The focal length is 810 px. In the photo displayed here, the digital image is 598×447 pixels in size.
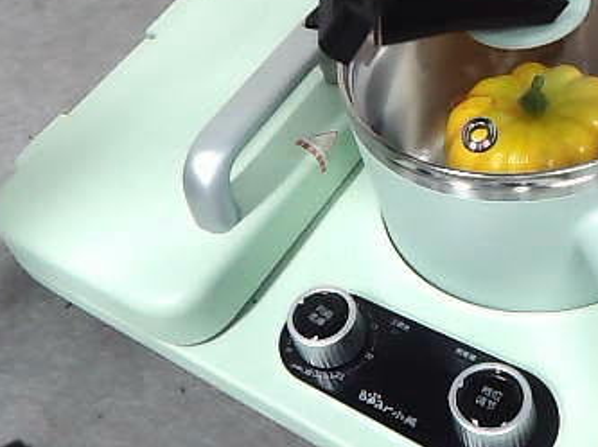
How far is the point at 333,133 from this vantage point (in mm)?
422

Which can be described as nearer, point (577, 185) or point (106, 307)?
point (577, 185)

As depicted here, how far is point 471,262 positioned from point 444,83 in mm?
98

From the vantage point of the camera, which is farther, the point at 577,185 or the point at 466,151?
the point at 466,151

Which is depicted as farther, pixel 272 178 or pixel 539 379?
pixel 272 178

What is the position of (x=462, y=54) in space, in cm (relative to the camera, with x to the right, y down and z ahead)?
(7.8, -8.0, 39.1)

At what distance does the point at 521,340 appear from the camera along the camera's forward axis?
351mm

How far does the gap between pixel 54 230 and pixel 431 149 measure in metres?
0.199

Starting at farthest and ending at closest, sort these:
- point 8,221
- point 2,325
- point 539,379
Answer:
point 2,325 → point 8,221 → point 539,379

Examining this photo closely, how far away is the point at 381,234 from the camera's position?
0.409 meters

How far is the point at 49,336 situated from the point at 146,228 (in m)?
0.139

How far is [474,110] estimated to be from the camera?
0.370m

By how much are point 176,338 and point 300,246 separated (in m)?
0.079

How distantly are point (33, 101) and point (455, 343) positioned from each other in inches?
17.40

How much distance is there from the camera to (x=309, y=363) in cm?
36.8

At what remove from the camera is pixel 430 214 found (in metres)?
0.332

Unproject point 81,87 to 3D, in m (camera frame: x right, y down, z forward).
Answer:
(-0.172, -0.108, 0.656)

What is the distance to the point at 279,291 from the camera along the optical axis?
403mm

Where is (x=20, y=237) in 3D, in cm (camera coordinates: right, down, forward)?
(-14.8, 0.8, 43.6)

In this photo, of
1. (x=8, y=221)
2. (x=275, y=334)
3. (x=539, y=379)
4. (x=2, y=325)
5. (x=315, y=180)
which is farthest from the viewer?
(x=2, y=325)

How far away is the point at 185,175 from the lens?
1.253 ft

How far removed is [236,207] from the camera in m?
0.391

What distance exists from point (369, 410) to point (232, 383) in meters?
0.070
